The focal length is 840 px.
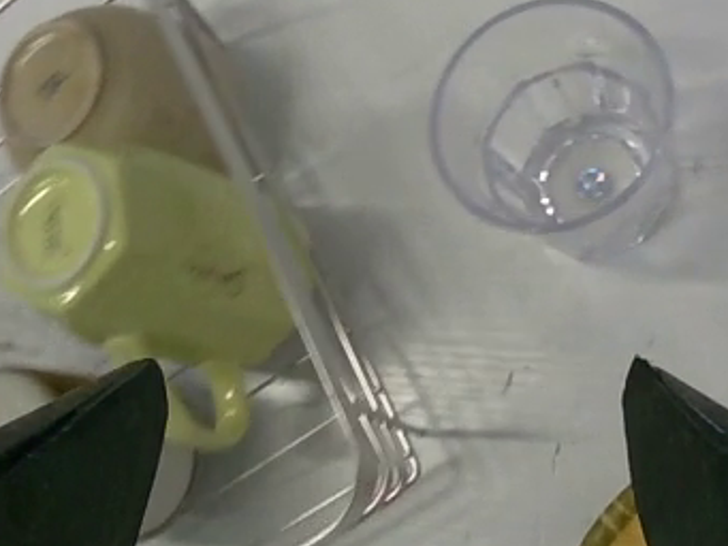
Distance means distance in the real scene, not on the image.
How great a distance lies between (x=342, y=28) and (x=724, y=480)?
36.3 cm

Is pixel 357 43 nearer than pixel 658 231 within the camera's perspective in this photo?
No

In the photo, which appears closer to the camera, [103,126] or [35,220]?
[35,220]

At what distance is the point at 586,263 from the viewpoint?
13.78 inches

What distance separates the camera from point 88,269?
28.6cm

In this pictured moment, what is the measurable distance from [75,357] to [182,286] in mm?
87

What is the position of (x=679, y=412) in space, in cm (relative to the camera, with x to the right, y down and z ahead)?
(4.4, 1.9, 11.4)

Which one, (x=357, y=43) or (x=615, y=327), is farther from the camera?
(x=357, y=43)

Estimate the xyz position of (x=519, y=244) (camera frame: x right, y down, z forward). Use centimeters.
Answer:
(6.8, -1.3, 36.4)

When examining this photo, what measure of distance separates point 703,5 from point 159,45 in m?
0.238

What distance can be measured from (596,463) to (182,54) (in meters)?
0.241

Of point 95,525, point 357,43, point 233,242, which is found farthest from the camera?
point 357,43

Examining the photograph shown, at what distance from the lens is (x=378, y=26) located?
0.415 metres

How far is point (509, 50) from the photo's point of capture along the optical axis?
301mm

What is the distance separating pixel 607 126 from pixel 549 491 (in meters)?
0.156

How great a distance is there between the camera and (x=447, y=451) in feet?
1.185

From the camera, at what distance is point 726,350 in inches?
12.59

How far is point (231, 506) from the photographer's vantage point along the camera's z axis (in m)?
0.398

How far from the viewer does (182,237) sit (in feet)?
0.989

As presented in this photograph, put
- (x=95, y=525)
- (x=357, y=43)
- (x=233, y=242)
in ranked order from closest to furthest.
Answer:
(x=95, y=525)
(x=233, y=242)
(x=357, y=43)

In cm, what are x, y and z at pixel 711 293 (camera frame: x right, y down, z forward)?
(13.9, 0.8, 32.6)

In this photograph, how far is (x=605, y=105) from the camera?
35.8 cm

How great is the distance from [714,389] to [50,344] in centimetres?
27.0
